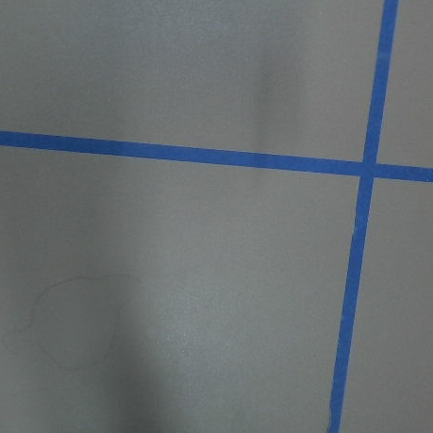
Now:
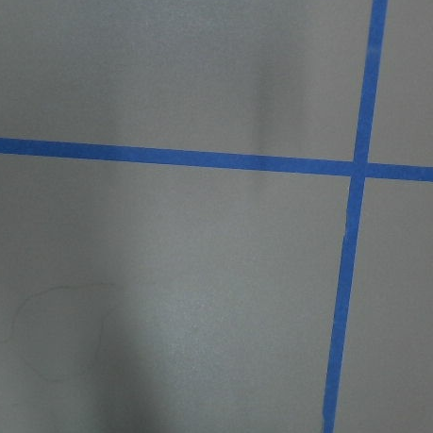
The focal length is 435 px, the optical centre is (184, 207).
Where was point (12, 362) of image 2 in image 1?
[30, 350]
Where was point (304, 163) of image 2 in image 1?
[315, 163]
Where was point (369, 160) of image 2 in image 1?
[378, 161]
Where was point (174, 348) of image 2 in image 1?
[186, 339]
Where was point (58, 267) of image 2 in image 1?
[77, 258]
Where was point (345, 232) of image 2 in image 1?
[354, 230]
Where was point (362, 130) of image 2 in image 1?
[371, 132]
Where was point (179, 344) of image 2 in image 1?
[192, 336]
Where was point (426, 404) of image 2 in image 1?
[431, 400]
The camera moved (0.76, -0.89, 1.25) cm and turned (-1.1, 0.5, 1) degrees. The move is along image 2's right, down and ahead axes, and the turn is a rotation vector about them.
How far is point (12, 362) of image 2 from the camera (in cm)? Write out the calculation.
Match in image 1: (30, 350)
Lens distortion: small
Corrected for the turn = (30, 350) rotated by (1.1, -0.5, -1) degrees = (29, 344)
Shift in y = 344 - 362 = -18 px
Pixels from centre = 344 - 207 = 137 px
Depth = (focal length * move down - pixels from centre * move ahead) / shift = (435 * (-0.89) - 137 * 1.25) / (-18) = (-387.15 - 171.25) / (-18) = -558.4 / (-18) = 31.0 cm
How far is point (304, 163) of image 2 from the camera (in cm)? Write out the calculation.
Match in image 1: (315, 163)
Lens distortion: small
Corrected for the turn = (315, 163) rotated by (1.1, -0.5, -1) degrees = (310, 152)
Shift in y = 152 - 163 = -11 px
Pixels from centre = 152 - 207 = -55 px
Depth = (focal length * move down - pixels from centre * move ahead) / shift = (435 * (-0.89) - (-55) * 1.25) / (-11) = (-387.15 - (-68.75)) / (-11) = -318.4 / (-11) = 28.9 cm
